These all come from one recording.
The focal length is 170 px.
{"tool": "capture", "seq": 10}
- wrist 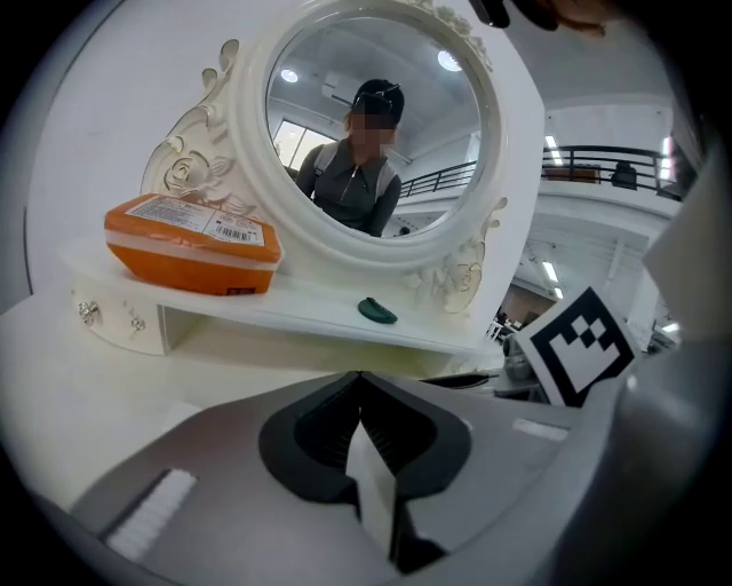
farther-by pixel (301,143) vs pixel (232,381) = 115.8 inches
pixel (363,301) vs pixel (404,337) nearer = Pixel (404,337)
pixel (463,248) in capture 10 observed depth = 12.7 inches
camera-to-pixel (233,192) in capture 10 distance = 7.0 inches
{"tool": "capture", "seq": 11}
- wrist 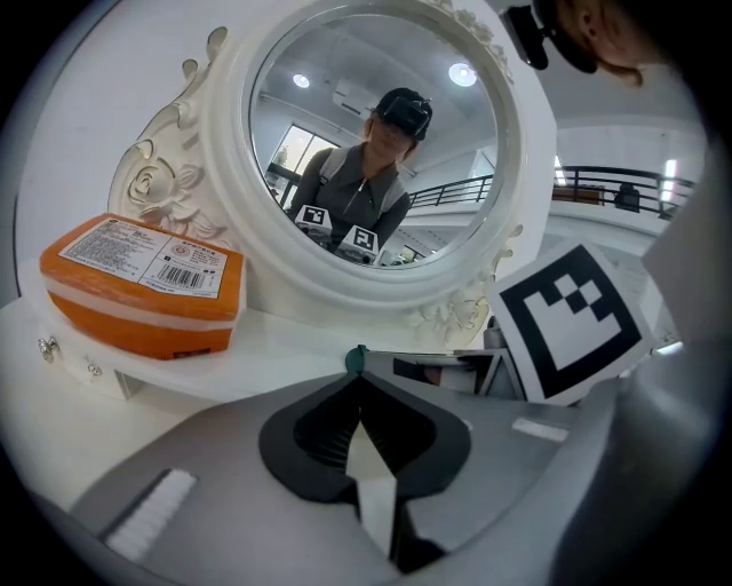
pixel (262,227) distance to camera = 5.9 inches
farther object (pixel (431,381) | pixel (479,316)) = Pixel (479,316)
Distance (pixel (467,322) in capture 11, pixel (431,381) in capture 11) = 9.8 inches
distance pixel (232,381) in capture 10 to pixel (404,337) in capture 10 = 7.8 inches
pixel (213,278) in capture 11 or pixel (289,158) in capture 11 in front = Pixel (213,278) in capture 11
